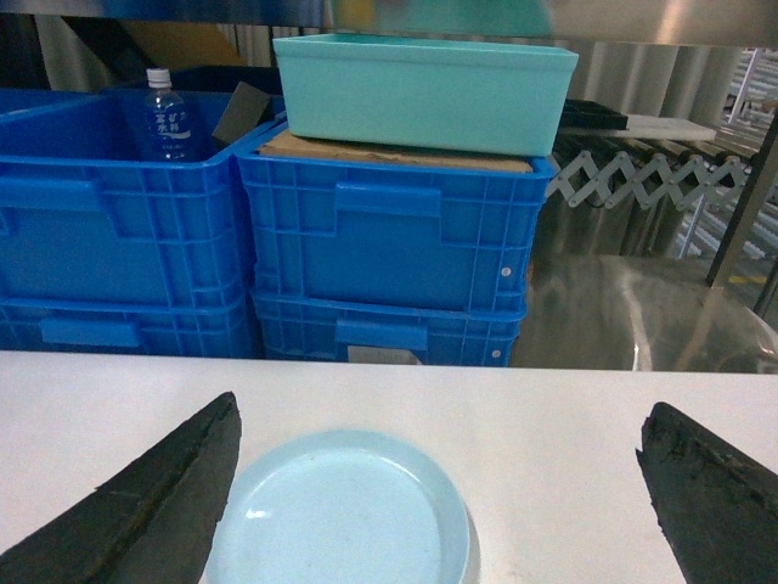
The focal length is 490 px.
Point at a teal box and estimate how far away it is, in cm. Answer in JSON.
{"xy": [424, 88], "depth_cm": 49.8}
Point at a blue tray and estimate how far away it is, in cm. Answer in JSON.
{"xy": [340, 511], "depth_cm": 37.0}
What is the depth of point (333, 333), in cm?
56.5
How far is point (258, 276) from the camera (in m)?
0.54
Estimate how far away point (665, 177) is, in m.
1.37
